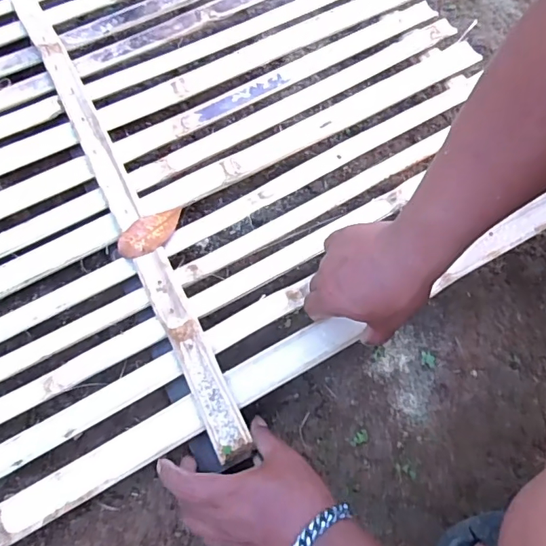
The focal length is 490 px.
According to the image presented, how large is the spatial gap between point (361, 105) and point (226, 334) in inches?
12.43

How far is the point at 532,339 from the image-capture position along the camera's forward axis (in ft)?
1.83

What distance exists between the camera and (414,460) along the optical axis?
1.645 ft

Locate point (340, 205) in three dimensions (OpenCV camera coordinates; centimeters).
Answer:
(7.4, -7.4, 54.1)

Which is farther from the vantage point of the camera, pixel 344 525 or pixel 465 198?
pixel 344 525

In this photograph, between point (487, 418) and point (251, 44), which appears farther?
point (251, 44)

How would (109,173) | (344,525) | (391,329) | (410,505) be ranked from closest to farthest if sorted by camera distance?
(344,525) < (391,329) < (410,505) < (109,173)

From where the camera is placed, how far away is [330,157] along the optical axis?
1.842 ft

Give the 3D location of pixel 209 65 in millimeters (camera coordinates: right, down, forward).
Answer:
(-80, -260, 617)

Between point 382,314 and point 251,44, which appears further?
point 251,44

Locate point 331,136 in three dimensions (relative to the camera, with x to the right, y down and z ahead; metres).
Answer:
(0.068, -0.158, 0.571)

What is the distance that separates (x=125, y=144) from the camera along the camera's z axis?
1.879 ft

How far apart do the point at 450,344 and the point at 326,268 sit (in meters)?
0.20

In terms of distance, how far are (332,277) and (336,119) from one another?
237mm

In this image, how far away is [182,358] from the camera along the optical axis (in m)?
0.47

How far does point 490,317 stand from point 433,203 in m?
0.26

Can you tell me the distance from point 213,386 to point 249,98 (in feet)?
1.14

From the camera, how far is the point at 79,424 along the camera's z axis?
18.14 inches

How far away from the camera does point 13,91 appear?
0.61 meters

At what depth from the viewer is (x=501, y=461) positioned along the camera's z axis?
0.51 metres

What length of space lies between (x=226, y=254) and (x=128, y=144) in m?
0.18

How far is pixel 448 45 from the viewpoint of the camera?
0.61 meters

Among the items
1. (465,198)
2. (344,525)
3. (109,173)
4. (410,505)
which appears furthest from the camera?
(109,173)
